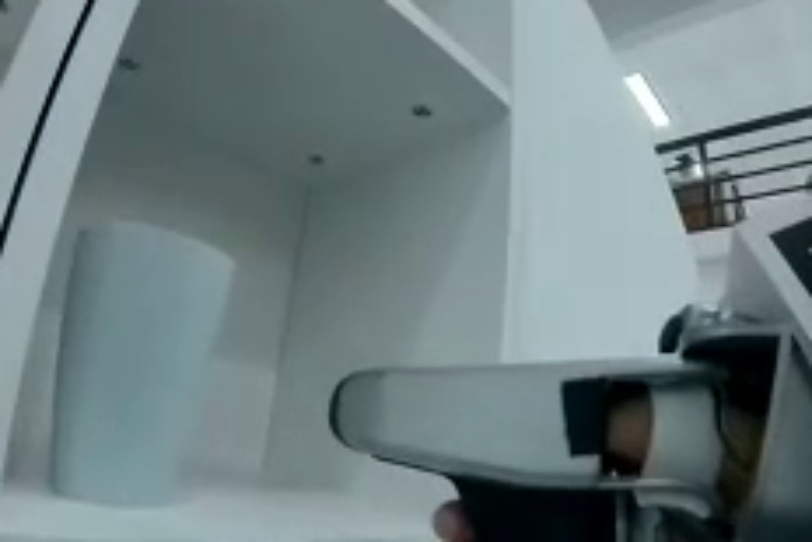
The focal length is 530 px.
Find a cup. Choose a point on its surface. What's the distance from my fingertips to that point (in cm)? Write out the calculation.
Where the fingertips would meet: pixel (383, 530), depth ≈ 11.0 cm
Cup: pixel (145, 365), depth ≈ 21.9 cm
Forward = object depth - fingertip depth = 21.9 - 11.0 = 10.9 cm
Right of the fingertips ≈ -9.5 cm
Down from the fingertips ≈ -2.0 cm
Distance = √(forward² + right² + down²) = √(10.9² + (-9.5)² + (-2.0)²) = 14.6 cm
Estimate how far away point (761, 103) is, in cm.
367.9
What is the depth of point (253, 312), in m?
0.477
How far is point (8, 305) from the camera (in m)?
0.147
